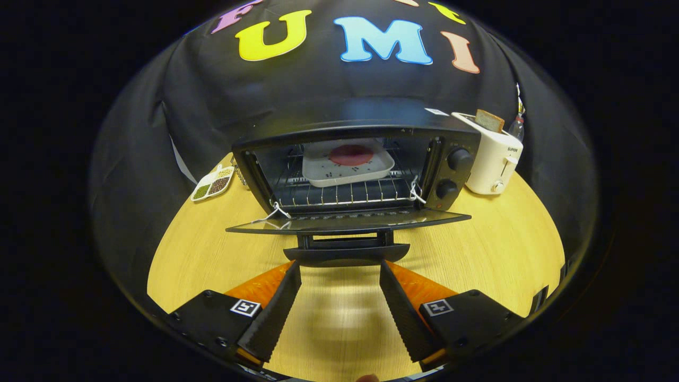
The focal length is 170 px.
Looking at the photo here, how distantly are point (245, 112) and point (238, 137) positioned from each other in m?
0.14

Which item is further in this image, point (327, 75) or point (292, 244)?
point (327, 75)

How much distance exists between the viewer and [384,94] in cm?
52.1

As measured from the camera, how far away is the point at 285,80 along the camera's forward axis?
0.47m

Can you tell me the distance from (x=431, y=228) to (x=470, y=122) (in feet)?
0.99

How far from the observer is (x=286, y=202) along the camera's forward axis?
252 mm

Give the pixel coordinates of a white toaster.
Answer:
(493, 158)

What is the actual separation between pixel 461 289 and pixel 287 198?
31.9 centimetres

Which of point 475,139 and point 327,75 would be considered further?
point 327,75

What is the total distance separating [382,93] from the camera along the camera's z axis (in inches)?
20.42

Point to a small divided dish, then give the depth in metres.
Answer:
[213, 183], 0.361 metres

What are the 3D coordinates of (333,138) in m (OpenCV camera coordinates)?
(-0.011, -0.063, 0.162)

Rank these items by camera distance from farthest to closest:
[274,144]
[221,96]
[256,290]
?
[221,96] > [274,144] > [256,290]

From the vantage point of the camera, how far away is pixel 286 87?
0.48m

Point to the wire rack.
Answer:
(345,195)

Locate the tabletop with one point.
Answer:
[493, 249]

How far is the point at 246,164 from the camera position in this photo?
17.6 cm

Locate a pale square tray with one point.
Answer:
(347, 164)

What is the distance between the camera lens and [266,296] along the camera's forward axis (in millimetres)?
80

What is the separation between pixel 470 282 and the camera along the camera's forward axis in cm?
17.1

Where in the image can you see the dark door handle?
[346, 252]

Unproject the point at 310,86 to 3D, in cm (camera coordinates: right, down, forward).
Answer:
(-12.3, -44.8, 49.5)

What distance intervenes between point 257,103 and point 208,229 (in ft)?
1.84
